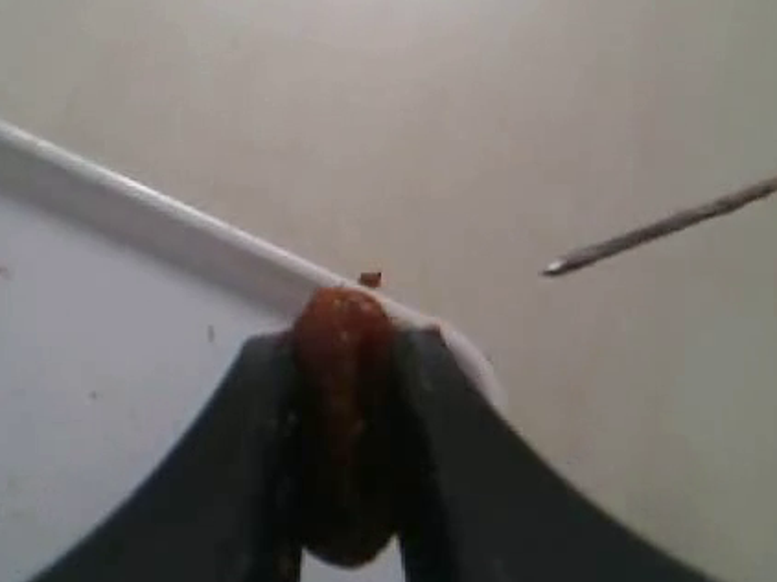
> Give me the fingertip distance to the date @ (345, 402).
0.4 in.
